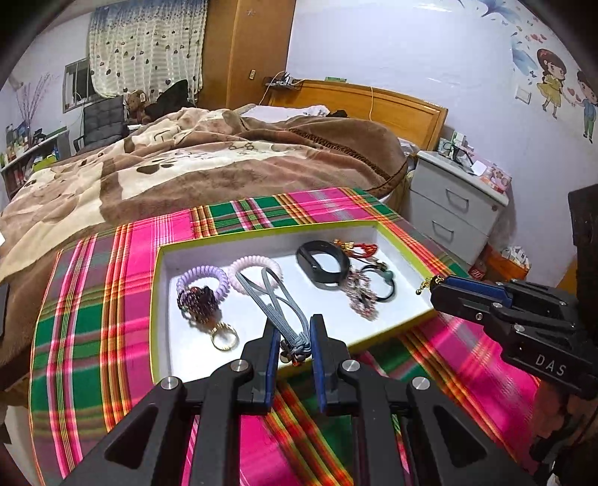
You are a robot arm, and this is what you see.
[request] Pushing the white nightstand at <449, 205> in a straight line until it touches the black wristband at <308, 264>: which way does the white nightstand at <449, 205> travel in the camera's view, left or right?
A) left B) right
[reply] A)
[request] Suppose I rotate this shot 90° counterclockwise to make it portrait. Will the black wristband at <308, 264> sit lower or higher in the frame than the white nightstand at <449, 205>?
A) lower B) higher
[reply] A)
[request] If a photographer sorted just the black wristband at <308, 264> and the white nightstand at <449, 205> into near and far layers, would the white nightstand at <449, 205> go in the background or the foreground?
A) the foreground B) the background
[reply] B)
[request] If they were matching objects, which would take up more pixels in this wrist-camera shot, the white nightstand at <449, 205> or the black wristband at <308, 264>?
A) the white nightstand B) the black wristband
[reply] B)
